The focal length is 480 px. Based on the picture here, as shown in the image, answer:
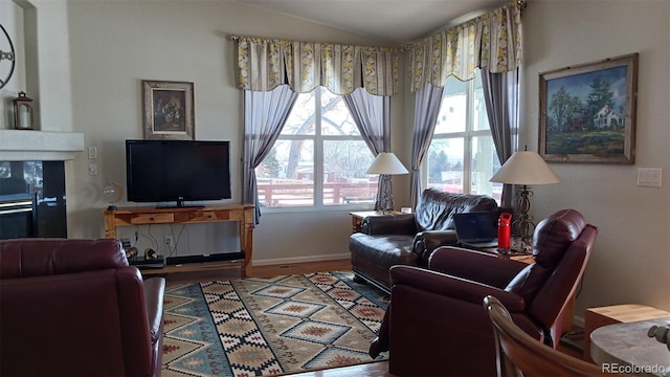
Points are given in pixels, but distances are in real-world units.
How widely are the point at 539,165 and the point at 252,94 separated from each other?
10.6ft

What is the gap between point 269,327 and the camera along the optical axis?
11.7ft

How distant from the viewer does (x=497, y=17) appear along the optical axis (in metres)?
4.22

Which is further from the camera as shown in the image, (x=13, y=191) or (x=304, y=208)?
(x=304, y=208)

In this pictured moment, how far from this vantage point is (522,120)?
13.7 ft

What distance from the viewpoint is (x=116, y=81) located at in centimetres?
494

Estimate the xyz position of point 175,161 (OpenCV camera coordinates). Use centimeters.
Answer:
(-162, -27, 488)

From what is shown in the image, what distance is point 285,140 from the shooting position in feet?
18.6

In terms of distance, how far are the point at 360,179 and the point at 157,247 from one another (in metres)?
2.53

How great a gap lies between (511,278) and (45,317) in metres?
2.23

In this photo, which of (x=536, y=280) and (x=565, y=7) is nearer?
(x=536, y=280)

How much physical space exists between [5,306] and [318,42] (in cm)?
464

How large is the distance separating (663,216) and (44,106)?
503 centimetres

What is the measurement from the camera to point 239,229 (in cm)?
546

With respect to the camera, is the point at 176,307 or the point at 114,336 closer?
the point at 114,336

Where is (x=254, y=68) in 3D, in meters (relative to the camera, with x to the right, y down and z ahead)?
(-0.88, -1.32, 5.29)

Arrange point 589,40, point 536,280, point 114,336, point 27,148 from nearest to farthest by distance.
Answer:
1. point 114,336
2. point 536,280
3. point 589,40
4. point 27,148

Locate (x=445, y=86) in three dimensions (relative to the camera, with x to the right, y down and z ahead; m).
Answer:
(1.23, -1.14, 5.36)

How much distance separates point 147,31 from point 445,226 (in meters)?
3.63

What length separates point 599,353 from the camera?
4.93ft

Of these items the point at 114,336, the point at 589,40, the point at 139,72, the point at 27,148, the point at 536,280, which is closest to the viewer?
the point at 114,336

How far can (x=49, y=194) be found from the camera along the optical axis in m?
4.54

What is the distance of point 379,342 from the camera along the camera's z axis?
2.85 m
